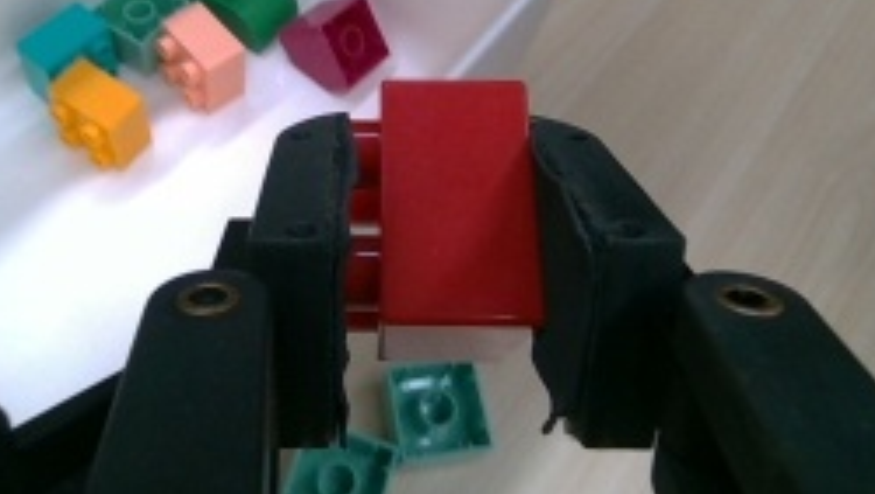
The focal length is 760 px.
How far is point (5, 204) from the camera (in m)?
0.292
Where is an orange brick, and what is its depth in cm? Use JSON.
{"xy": [99, 110], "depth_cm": 28.2}
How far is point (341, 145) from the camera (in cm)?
8.7
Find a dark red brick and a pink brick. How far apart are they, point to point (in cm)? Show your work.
Dark red brick: pixel (334, 40), depth: about 32.1 cm
Pink brick: pixel (204, 50), depth: about 30.3 cm
Offset across the image: about 5.1 cm
Depth offset = 32.1 - 30.3 = 1.8 cm
Straight-line distance = sqrt(offset across the image^2 + depth offset^2) = sqrt(5.1^2 + 1.8^2) = 5.4 cm
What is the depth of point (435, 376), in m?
0.268
